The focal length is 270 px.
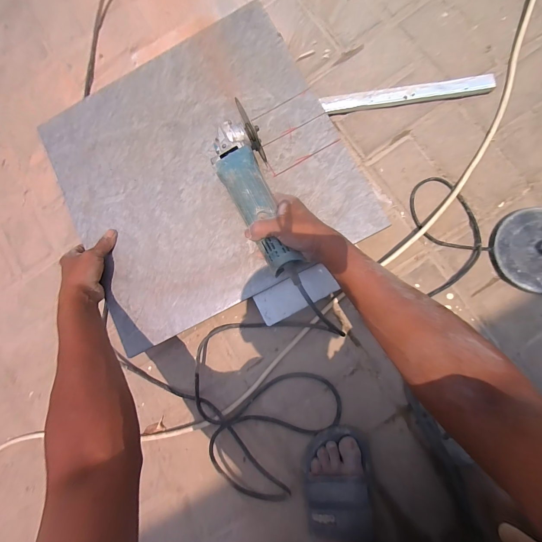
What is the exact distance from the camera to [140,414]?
535 mm

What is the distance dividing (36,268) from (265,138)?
574mm

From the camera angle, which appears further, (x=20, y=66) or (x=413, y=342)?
(x=20, y=66)

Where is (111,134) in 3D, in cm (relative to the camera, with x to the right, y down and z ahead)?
(-29.9, -25.6, 49.9)

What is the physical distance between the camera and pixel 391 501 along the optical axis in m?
0.469

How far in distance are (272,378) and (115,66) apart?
0.758 m

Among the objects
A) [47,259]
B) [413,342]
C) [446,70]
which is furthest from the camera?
[47,259]

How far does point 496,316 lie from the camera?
1.597 ft

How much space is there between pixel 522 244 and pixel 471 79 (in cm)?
31.9

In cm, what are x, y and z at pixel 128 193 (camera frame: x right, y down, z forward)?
(-26.1, -14.3, 49.0)

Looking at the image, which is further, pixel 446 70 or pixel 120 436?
pixel 446 70

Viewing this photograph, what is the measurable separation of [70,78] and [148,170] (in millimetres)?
364

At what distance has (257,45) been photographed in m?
0.486

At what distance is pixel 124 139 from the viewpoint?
1.637ft

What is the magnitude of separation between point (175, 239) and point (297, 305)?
24.4 centimetres

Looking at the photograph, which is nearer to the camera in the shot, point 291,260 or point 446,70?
point 291,260

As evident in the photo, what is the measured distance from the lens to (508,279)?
1.575 ft

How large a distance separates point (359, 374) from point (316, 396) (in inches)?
3.57

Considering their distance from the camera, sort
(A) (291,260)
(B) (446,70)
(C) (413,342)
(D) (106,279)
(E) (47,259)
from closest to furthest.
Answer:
(C) (413,342) < (A) (291,260) < (D) (106,279) < (B) (446,70) < (E) (47,259)

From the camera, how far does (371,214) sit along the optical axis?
0.446 meters

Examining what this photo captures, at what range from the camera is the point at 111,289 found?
1.583 ft

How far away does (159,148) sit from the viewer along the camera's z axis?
490 millimetres

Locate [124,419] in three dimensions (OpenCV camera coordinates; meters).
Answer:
(-0.173, 0.175, 0.318)
